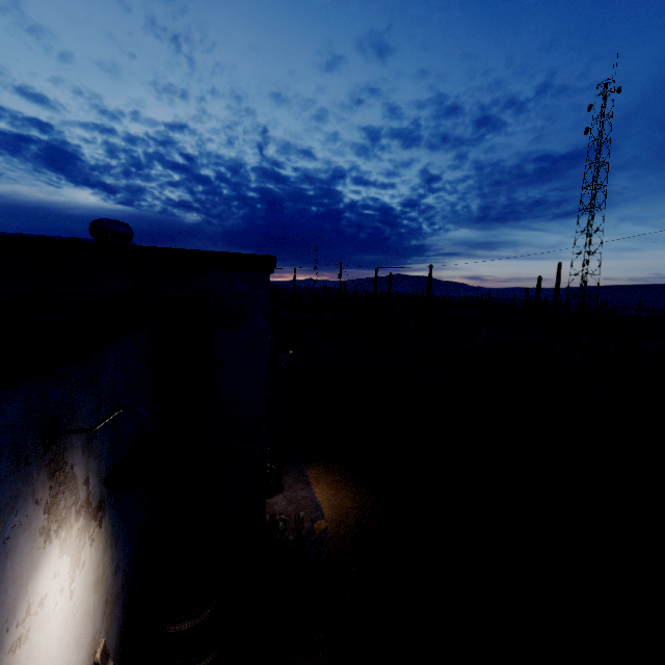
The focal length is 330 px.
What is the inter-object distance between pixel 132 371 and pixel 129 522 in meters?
1.59

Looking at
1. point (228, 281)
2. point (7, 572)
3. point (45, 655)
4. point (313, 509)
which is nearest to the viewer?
point (7, 572)

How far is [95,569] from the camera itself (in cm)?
261

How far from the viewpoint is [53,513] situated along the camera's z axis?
6.51 ft

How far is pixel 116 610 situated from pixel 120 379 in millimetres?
2164

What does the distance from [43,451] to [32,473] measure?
13 cm

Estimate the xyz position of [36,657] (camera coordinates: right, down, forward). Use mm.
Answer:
(-1615, 1774, 1816)

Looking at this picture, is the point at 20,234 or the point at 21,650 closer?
the point at 21,650

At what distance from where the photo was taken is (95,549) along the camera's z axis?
2.61 metres

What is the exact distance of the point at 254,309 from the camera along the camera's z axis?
16.8ft

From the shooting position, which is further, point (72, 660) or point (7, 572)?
point (72, 660)

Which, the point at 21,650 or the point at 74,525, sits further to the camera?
the point at 74,525

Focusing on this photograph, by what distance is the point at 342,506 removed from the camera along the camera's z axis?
7164 mm

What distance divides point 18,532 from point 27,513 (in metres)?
0.09

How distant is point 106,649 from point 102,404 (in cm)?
189

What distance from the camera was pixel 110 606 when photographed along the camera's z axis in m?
2.96

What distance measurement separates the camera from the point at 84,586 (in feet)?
7.94

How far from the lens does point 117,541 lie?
3152mm

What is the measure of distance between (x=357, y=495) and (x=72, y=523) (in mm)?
6368

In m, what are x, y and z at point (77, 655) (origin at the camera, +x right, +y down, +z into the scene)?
(-1.77, 2.24, 2.31)

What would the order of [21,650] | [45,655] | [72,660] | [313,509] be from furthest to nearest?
[313,509] → [72,660] → [45,655] → [21,650]

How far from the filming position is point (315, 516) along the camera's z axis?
6.78 metres

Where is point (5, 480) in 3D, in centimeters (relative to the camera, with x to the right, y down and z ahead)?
(-153, 69, 155)
